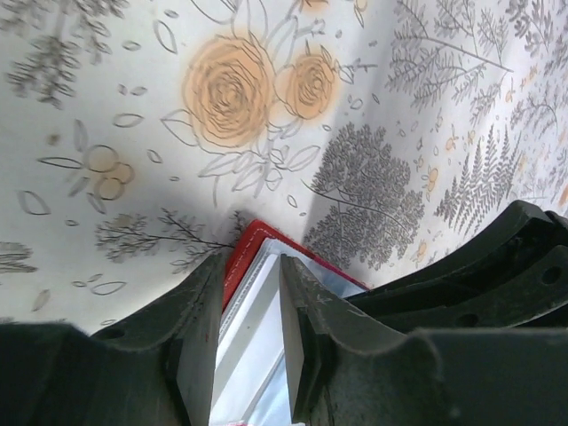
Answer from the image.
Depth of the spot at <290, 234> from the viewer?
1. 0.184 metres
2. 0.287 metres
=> 1. 0.184 metres
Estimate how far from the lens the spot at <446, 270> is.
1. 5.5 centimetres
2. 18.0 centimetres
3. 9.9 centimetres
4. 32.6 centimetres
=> 2. 18.0 centimetres
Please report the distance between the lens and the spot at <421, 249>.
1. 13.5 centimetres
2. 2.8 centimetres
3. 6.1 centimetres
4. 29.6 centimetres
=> 4. 29.6 centimetres
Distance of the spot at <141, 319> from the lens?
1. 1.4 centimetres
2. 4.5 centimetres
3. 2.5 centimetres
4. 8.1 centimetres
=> 4. 8.1 centimetres
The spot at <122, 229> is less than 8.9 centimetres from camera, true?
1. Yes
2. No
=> 2. No
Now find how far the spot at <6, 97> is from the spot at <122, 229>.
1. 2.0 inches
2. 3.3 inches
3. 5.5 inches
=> 1. 2.0 inches
